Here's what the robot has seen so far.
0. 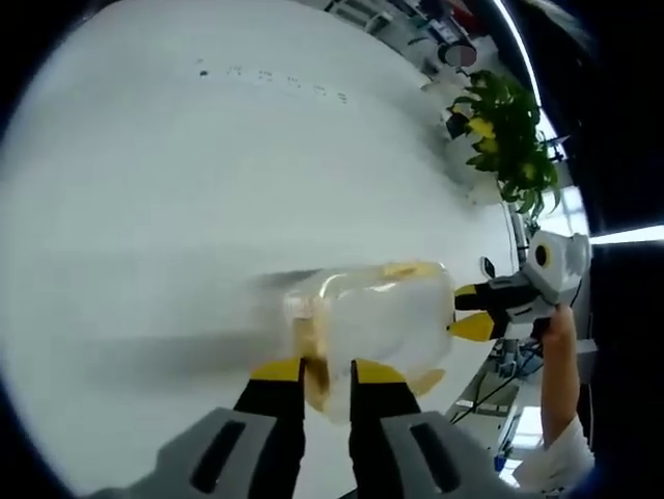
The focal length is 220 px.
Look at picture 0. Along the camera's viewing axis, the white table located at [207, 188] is 15.9 centimeters out.
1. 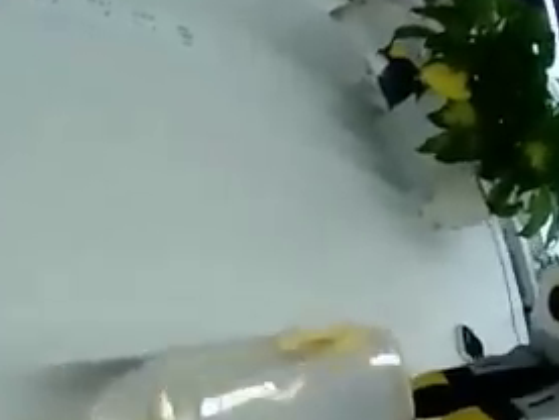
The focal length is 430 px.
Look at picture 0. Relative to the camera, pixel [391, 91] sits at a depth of 39.4 centimeters.
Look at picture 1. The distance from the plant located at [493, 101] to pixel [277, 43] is 26.2 centimeters.
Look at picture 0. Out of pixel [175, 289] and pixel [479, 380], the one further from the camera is pixel [479, 380].
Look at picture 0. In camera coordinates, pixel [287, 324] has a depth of 18.3 centimeters.
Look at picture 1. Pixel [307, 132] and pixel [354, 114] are 17.6 centimeters apart.
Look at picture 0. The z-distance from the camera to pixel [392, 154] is 32.1 centimeters.
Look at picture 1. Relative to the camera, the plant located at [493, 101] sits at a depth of 45.2 centimeters.
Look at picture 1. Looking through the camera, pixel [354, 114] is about 58.7 centimeters away.
